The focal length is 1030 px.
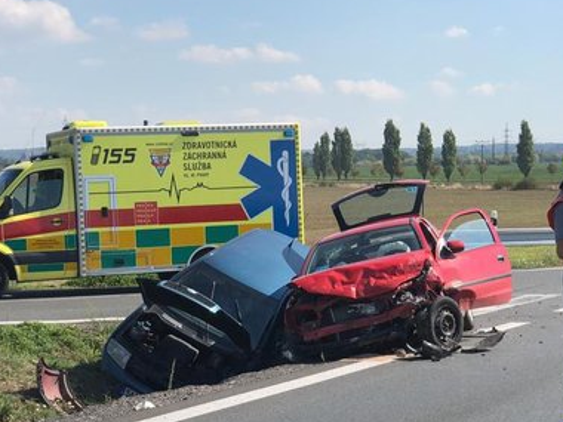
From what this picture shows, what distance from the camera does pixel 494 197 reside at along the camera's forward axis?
75.0 metres

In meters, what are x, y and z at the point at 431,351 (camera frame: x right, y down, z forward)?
(1.39, 1.31, 9.46)

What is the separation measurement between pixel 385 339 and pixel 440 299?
651 mm

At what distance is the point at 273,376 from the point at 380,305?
1.35 m

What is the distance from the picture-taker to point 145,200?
57.2ft

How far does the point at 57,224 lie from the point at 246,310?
313 inches

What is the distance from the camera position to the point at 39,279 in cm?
1749

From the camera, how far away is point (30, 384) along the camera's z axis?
407 inches

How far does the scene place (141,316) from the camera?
10264 mm

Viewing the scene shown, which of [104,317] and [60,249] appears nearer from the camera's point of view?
[104,317]

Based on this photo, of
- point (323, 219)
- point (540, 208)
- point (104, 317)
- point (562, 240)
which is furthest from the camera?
point (540, 208)

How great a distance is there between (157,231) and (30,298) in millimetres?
2528

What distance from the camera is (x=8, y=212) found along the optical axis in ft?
57.3

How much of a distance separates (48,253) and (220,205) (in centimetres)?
299

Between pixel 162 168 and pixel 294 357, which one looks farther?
pixel 162 168

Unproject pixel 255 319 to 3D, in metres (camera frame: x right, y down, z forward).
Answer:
(-0.26, 1.08, 10.26)

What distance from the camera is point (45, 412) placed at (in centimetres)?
946

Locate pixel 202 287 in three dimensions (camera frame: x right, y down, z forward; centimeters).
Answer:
(-81, 79, 1058)

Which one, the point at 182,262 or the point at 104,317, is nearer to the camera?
the point at 104,317

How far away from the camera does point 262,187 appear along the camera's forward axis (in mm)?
17790

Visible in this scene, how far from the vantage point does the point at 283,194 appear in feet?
58.7

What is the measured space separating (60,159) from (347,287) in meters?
9.39

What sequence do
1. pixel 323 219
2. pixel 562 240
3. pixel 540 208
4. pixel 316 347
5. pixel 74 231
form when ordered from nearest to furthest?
pixel 562 240, pixel 316 347, pixel 74 231, pixel 323 219, pixel 540 208
